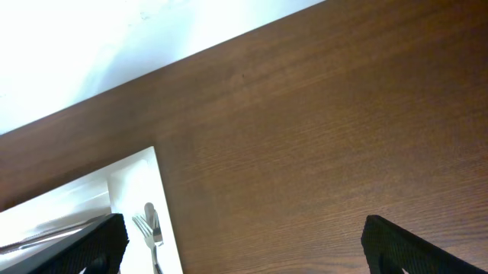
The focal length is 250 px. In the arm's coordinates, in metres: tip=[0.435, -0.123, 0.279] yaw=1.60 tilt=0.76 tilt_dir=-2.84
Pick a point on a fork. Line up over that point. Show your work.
Fork: at (148, 233)
Where the gripper would land: (290, 216)
Offset right in the picture ≈ -0.232 m
Offset up in the picture ≈ -0.030 m
Picture right, in the arm's axes = (cos(yaw), sin(yaw)) = (cos(1.60), sin(1.60)) = (-0.029, 1.000)
Picture up, in the arm's axes = (-sin(yaw), cos(yaw)) = (-1.000, -0.029)
Move = offset right · picture right + offset up · picture up = -0.232 · (-0.029, 1.000) + (-0.030) · (-1.000, -0.029) = (0.037, -0.231) m
Target = tip + move = (0.435, -0.123) + (0.037, -0.231) = (0.472, -0.354) m
Distance to move = √(0.037² + (-0.231)²) = 0.234 m
Lined up already (within 0.02 m)? 0.234 ≥ 0.02, so no
